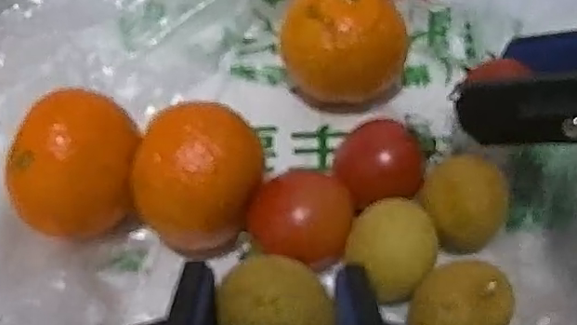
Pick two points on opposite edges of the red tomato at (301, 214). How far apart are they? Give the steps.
True size ≈ 2.6 cm
Opposite edges: (253, 199), (349, 230)
Size in the image = √((349 − 253)² + (230 − 199)²) = 101 px
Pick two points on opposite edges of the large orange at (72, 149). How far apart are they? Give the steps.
True size ≈ 4.2 cm
Opposite edges: (63, 237), (80, 88)
Size in the image = √((80 − 63)² + (237 − 88)²) = 150 px
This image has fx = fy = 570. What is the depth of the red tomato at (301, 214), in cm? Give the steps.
Distance = focal length × true size / size in the image = 570 × 2.6 / 101 = 14.7 cm
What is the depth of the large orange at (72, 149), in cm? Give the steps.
Distance = focal length × true size / size in the image = 570 × 4.2 / 150 = 16.0 cm
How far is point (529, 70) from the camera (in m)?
0.164
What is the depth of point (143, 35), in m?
0.213
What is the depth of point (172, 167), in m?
0.141
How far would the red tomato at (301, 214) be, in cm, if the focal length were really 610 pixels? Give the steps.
Distance = focal length × true size / size in the image = 610 × 2.6 / 101 = 15.7 cm
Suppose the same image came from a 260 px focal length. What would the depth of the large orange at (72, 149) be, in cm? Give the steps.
Distance = focal length × true size / size in the image = 260 × 4.2 / 150 = 7.3 cm
